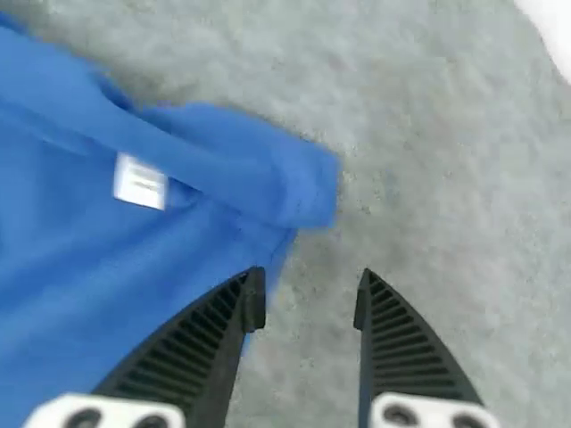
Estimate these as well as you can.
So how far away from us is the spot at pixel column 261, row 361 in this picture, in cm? 18.5 cm
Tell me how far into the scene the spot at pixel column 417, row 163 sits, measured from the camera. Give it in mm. 205 mm
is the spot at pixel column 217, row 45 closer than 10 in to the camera Yes
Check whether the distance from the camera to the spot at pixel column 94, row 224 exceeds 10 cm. Yes
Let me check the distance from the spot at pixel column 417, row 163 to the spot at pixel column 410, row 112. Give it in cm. 2.6 cm
